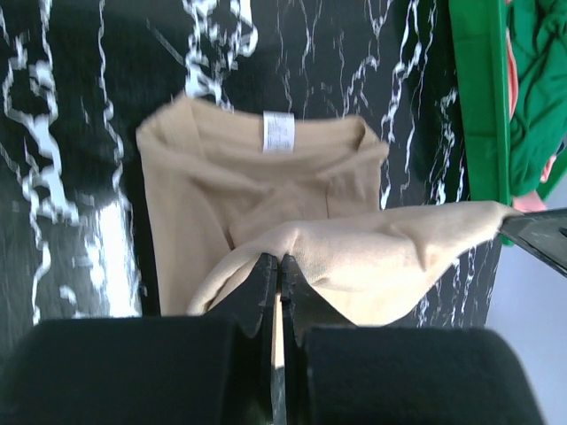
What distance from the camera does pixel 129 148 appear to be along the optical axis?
0.222m

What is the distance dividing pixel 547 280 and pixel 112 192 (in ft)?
2.543

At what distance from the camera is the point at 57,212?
0.205 meters

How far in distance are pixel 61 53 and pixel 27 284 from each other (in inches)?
5.34

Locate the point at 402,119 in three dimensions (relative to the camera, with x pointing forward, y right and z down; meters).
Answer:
(0.386, 0.132, -0.108)

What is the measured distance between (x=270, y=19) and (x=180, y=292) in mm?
215

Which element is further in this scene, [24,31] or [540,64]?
[540,64]

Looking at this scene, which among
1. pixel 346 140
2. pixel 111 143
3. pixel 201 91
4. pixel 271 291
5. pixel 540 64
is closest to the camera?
pixel 271 291

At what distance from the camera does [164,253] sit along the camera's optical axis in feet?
0.781

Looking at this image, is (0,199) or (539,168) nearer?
(0,199)

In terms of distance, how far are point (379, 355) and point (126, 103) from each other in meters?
0.228

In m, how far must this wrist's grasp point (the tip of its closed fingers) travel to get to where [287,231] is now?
0.019

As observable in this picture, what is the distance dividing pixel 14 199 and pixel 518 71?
0.538m

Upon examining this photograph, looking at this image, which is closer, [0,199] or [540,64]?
[0,199]

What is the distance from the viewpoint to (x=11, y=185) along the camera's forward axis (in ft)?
0.621

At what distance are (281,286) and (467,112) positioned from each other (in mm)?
439

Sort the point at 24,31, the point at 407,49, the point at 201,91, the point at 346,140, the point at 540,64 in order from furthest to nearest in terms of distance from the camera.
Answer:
the point at 540,64, the point at 407,49, the point at 346,140, the point at 201,91, the point at 24,31

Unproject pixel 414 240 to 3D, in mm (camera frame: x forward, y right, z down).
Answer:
(208, 78, 15)

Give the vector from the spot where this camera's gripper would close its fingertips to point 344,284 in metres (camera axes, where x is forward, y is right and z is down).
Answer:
(0.032, 0.033, 0.017)

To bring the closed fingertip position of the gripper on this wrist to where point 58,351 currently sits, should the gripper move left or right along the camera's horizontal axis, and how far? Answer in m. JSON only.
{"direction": "left", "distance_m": 0.019}

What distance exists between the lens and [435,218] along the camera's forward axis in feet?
0.726

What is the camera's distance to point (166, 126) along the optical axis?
22.4 centimetres

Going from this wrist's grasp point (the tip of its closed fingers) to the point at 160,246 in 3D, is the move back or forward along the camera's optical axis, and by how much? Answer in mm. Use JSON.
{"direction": "forward", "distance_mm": 88}

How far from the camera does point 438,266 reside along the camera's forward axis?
21.1cm

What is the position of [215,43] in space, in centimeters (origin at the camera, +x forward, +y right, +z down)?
(24.0, -4.8, -12.0)

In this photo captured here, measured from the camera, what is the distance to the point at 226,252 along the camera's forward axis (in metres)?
0.255

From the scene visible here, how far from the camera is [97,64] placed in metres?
0.200
